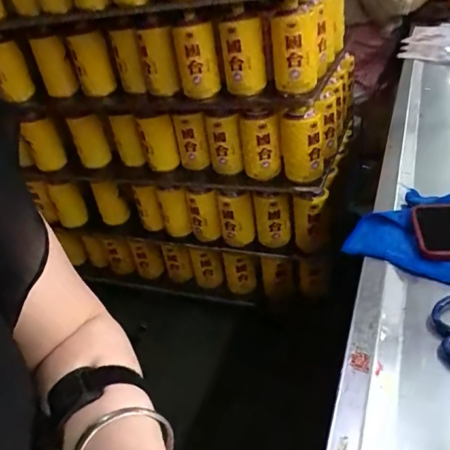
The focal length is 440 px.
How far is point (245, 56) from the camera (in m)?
0.882
